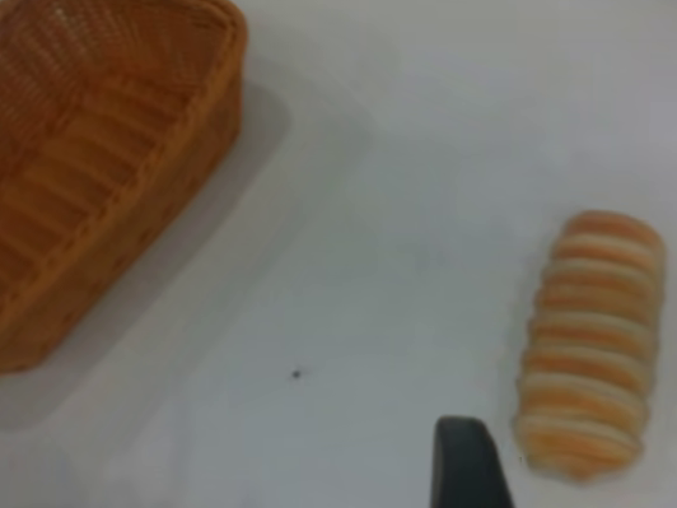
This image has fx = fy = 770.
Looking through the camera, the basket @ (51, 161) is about 56.3 cm away.
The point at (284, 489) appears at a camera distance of 41.8 cm.
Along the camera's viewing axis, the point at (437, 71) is 54.3 cm out.
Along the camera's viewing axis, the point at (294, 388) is 44.5 cm out.
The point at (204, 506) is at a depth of 42.2 cm.
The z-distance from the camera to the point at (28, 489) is 44.9 cm.
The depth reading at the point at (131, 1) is 53.1 cm.
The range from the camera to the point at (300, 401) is 44.1 cm.
